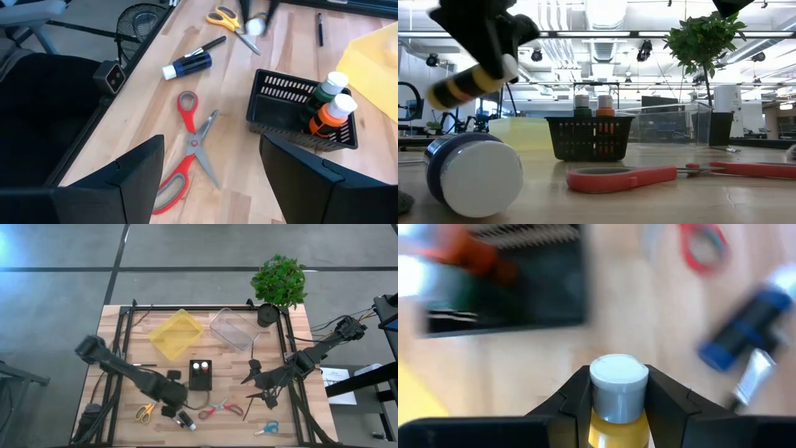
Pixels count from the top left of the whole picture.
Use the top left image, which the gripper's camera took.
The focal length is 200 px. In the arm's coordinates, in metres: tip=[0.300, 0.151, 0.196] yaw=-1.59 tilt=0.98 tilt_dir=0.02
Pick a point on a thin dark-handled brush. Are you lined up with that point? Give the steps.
Thin dark-handled brush: at (208, 45)
Spot straight below the gripper: (213, 212)
Offset right in the image ≈ 0.001 m
Offset up in the image ≈ 0.334 m
Image right, in the arm's axes = (cos(yaw), sin(yaw)) = (cos(-1.59), sin(-1.59)) = (-0.019, -1.000)
Image up, in the arm's axes = (-sin(yaw), cos(yaw)) = (1.000, -0.019)
Move = offset right × image right + offset up × image up = 0.001 × (-0.019, -1.000) + 0.334 × (1.000, -0.019) = (0.334, -0.007) m
Target = tip + move = (0.300, 0.151) + (0.334, -0.007) = (0.634, 0.144) m
Length of the move = √(0.334² + (-0.007)²) = 0.334 m
Lined up (within 0.02 m)? 0.334 ≥ 0.02, so no
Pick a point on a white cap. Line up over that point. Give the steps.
White cap: at (169, 72)
Spot straight below the gripper: (213, 212)
Offset right in the image ≈ -0.075 m
Offset up in the image ≈ 0.236 m
Image right, in the arm's axes = (cos(yaw), sin(yaw)) = (cos(-1.59), sin(-1.59)) = (-0.019, -1.000)
Image up, in the arm's axes = (-sin(yaw), cos(yaw)) = (1.000, -0.019)
Move = offset right × image right + offset up × image up = -0.075 × (-0.019, -1.000) + 0.236 × (1.000, -0.019) = (0.237, 0.071) m
Target = tip + move = (0.300, 0.151) + (0.237, 0.071) = (0.537, 0.222) m
Length of the move = √(0.237² + 0.071²) = 0.247 m
Already lined up (within 0.02 m)? 0.247 ≥ 0.02, so no
